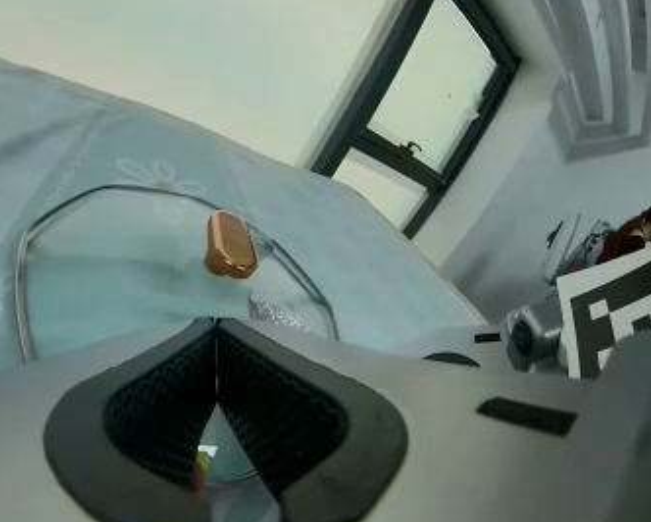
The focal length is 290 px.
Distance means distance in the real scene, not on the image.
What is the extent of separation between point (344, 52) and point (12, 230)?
1.226 meters

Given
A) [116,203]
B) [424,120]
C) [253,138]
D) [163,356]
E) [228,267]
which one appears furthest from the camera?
[424,120]

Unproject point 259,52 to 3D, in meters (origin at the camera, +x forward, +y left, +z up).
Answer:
(0.853, 0.184, 0.717)

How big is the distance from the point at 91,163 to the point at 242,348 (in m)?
0.334

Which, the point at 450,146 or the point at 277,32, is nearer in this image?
the point at 277,32

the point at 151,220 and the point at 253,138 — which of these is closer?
the point at 151,220

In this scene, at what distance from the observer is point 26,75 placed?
0.931 ft

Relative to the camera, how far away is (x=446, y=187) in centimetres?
179.6

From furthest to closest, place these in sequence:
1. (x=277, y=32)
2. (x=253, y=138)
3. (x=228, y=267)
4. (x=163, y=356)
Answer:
(x=253, y=138) → (x=277, y=32) → (x=228, y=267) → (x=163, y=356)

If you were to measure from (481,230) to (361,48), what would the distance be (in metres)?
1.219

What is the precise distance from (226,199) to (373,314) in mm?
268

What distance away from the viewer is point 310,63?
982 mm

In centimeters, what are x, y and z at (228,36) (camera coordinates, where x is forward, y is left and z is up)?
(76.1, 27.4, 73.5)

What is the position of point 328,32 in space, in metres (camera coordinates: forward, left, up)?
(0.927, -0.073, 0.826)

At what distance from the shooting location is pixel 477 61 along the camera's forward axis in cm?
137.8

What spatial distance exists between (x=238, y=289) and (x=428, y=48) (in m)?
1.404

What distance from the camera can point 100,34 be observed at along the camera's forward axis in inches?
21.27

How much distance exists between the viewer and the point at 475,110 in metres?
1.607

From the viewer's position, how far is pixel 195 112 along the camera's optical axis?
88.9cm

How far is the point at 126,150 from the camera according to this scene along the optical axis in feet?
1.127

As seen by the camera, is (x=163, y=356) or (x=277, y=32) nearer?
(x=163, y=356)

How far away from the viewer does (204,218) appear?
13.88 inches

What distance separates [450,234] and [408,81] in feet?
3.012
